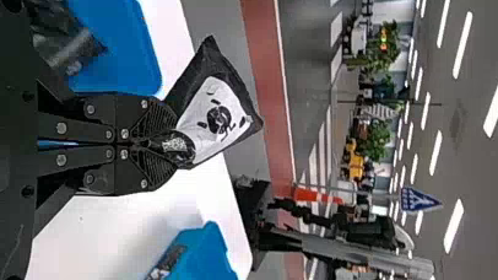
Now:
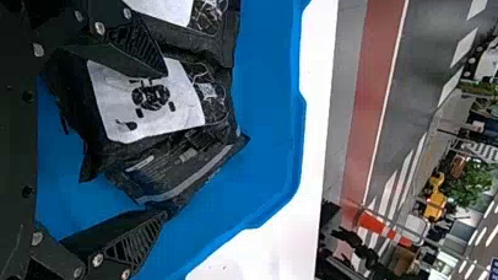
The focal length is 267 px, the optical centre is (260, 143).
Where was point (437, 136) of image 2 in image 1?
[339, 108]
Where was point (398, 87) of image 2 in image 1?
[291, 72]
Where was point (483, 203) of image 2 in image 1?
[389, 153]
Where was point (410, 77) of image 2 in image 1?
[300, 62]
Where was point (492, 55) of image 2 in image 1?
[358, 32]
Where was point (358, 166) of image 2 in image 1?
[279, 147]
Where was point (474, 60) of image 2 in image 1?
[347, 39]
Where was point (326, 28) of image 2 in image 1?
out of view
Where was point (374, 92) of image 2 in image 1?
[272, 77]
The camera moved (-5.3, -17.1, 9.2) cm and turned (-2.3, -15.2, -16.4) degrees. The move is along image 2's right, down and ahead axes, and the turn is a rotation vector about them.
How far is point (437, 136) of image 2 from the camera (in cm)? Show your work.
Match in image 1: (339, 108)
Lens distortion: small
Without the rotation = (339, 108) rotated by (2.3, 15.2, 16.4) degrees = (434, 130)
Parallax in y = 130 - 136 = -6 px, too small to triangulate
Estimated depth ≈ 730.1 cm
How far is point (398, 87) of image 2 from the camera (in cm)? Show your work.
Match in image 1: (291, 72)
Lens distortion: small
Without the rotation = (291, 72) rotated by (2.3, 15.2, 16.4) degrees = (390, 78)
Parallax in y = 78 - 87 = -9 px, too small to triangulate
Estimated depth ≈ 335.7 cm
